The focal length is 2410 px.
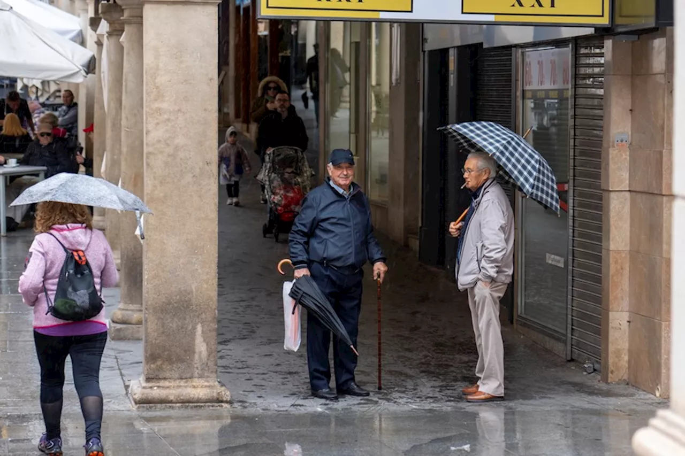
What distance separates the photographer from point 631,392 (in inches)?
675

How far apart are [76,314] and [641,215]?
577cm

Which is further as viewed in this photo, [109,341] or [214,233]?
[109,341]

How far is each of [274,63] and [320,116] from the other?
46.3 feet

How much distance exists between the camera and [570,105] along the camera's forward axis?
61.2 ft

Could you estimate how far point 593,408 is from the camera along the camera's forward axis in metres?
16.2

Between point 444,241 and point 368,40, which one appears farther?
point 368,40

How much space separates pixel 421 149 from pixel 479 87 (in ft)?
13.7

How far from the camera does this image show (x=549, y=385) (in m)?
17.7

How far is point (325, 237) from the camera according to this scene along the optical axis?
53.0ft

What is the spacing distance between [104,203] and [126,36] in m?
7.22

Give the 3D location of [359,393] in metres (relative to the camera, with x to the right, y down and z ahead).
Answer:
(0.12, 1.13, 16.52)

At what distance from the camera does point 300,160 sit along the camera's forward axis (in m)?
30.5

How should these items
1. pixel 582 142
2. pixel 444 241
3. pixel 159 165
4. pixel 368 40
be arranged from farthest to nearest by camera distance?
pixel 368 40, pixel 444 241, pixel 582 142, pixel 159 165

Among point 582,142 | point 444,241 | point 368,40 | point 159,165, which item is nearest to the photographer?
point 159,165

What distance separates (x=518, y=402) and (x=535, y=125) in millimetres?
4314

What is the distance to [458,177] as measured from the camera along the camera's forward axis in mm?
25656

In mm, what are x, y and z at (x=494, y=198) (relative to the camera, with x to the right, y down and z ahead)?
(1020, -201, 16219)

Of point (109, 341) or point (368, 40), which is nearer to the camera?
point (109, 341)

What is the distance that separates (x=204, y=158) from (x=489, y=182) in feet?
7.47

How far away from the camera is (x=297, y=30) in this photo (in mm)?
50344

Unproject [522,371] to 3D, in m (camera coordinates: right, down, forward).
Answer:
(1.39, 1.10, 18.56)

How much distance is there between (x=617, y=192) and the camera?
1717 centimetres
